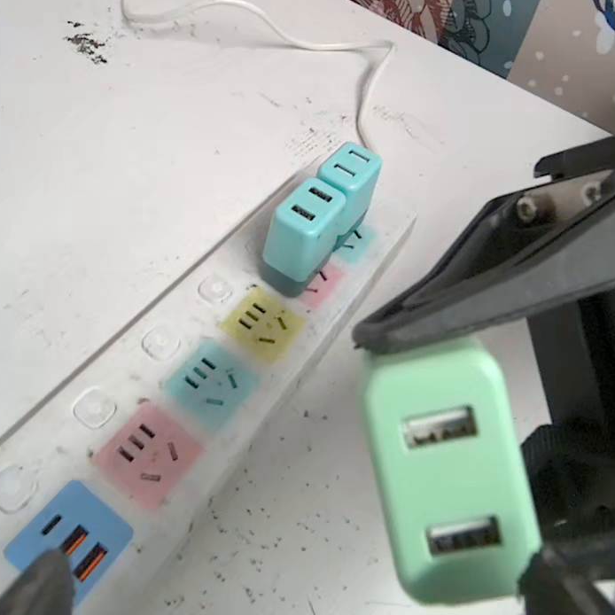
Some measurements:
Operator: If the plug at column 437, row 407 had been mistakenly moved to exactly where the white power strip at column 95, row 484 is, which way would it need to go back in the image, left or right?
A) left B) right
Robot: B
Operator: To crop the plug out of this picture while leaving the white power strip in, which edge, right or left, should the crop come from?
A) right B) left
Robot: A
Operator: If a function returns true when its first argument is farther from the camera, does `check(the white power strip, the plug)` return true?
A) no B) yes
Robot: B
Operator: Suppose the lens is sharp at the distance of the white power strip. Is the plug blurry from being in front of the focus or behind the focus?
A) behind the focus B) in front of the focus
Robot: B
